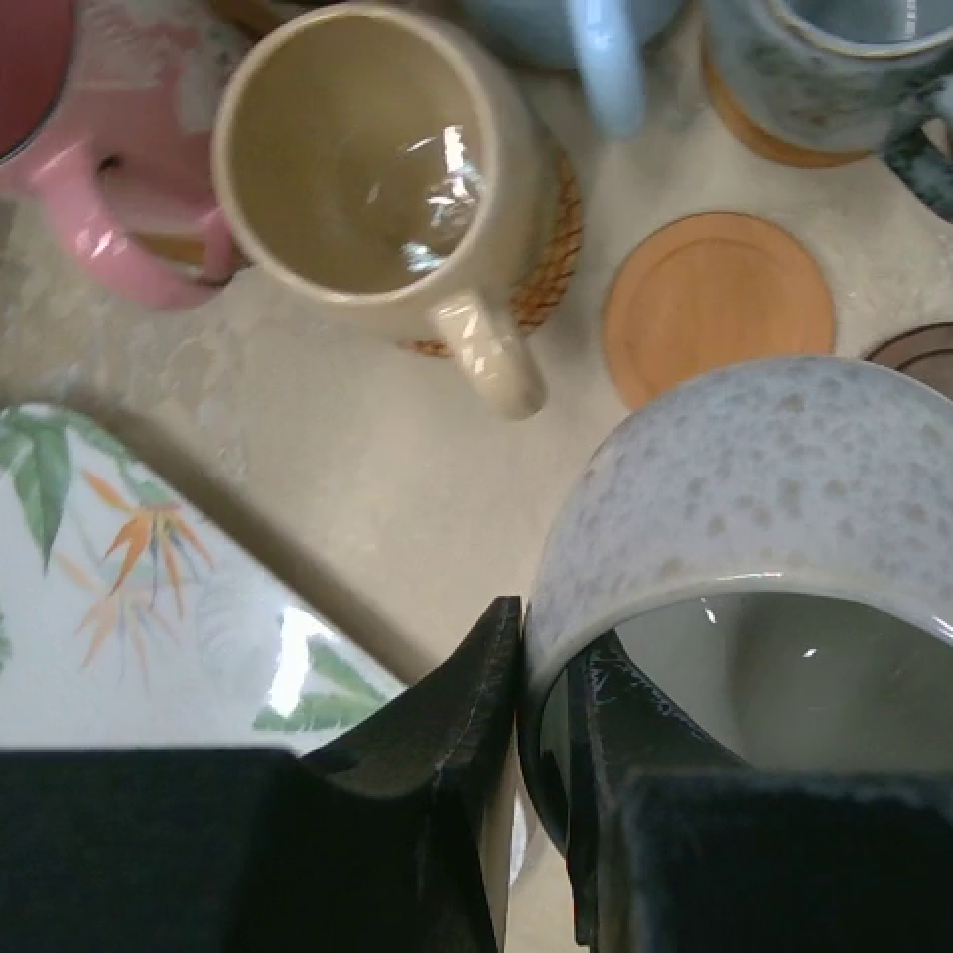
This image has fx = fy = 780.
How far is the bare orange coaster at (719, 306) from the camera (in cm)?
29.9
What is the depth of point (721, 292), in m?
0.302
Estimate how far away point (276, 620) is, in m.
0.342
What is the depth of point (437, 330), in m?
0.247
